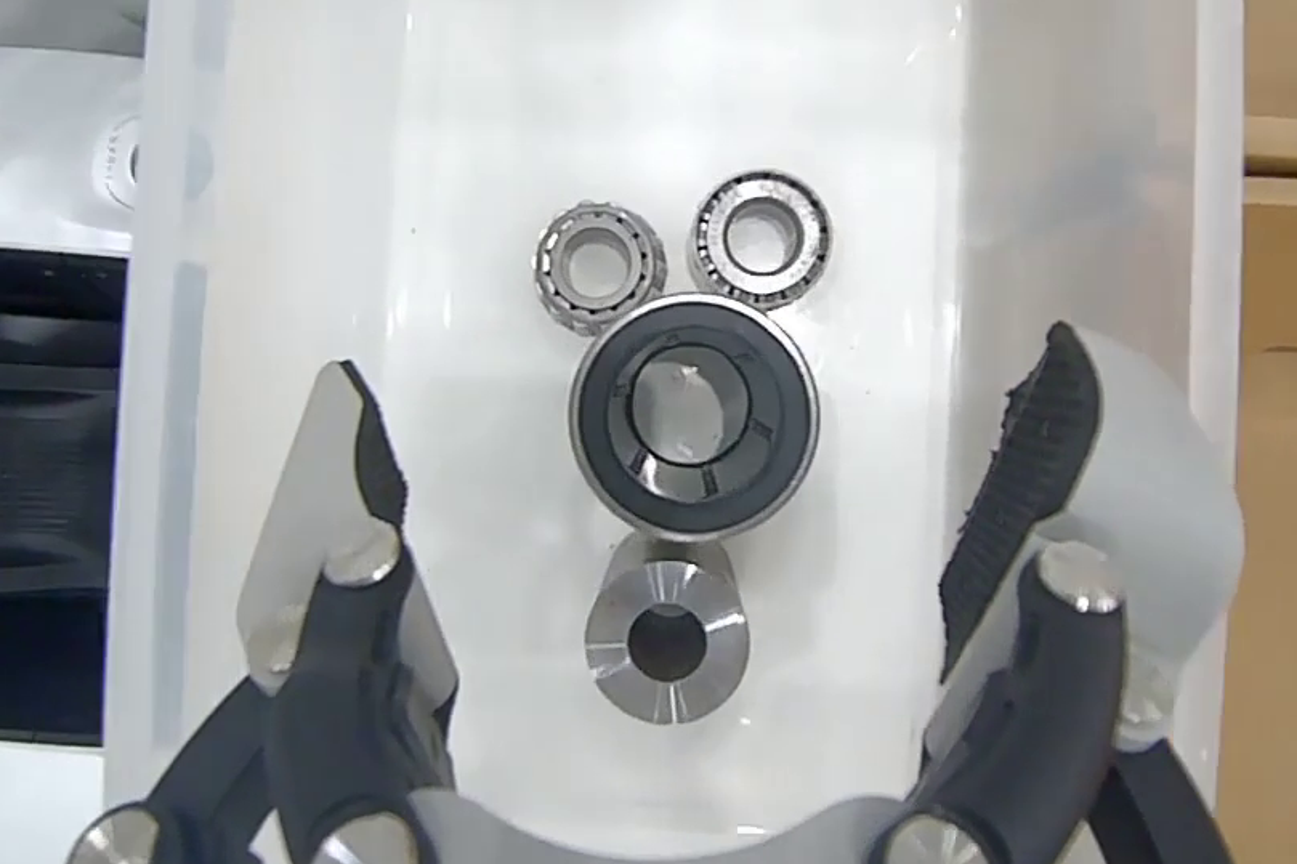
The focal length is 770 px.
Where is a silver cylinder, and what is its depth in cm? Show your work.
Pixel: (666, 637)
Opposite edges: (587, 623), (749, 640)
Size in pixels = √((749 - 587)² + (640 - 623)²) = 163 px
True size ≈ 3.7 cm
Distance from the camera = focal length · true size / size in pixels = 770 · 3.7 / 163 = 17.5 cm
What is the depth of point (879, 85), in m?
0.224
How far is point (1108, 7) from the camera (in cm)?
15.8
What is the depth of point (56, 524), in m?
0.515
